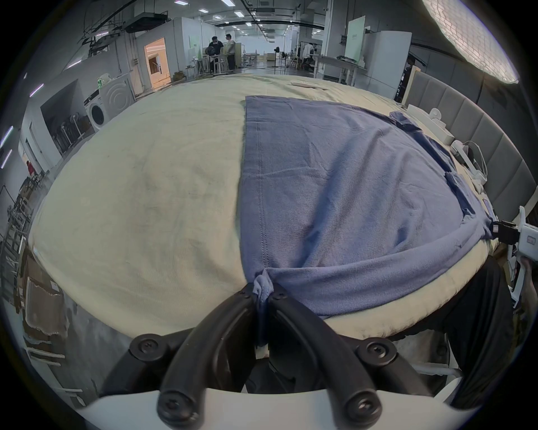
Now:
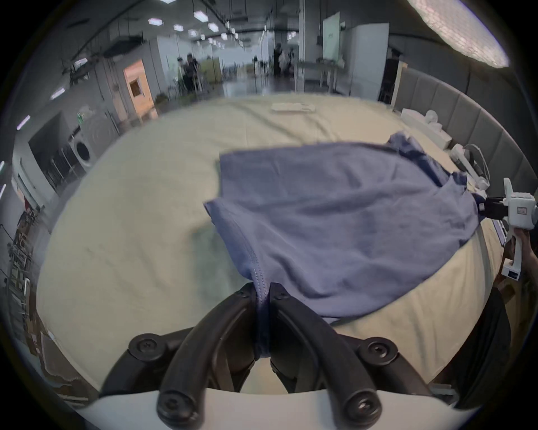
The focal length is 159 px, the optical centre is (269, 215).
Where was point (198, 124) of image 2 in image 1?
[224, 85]
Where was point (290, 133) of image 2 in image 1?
[304, 95]
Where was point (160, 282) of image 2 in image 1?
[180, 157]
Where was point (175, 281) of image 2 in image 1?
[196, 155]
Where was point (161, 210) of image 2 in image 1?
[190, 123]
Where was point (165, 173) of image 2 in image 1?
[194, 107]
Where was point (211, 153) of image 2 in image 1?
[236, 98]
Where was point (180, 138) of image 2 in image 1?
[207, 92]
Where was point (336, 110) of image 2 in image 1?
[347, 93]
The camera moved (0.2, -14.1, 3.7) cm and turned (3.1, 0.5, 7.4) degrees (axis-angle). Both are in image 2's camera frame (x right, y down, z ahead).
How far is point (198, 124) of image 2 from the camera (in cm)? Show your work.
In image 1: (224, 85)
Lens distortion: too large to triangulate
Depth by eye: about 46.8 cm
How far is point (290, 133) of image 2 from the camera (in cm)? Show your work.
In image 1: (304, 95)
Lens distortion: too large to triangulate
Depth by eye: about 36.2 cm
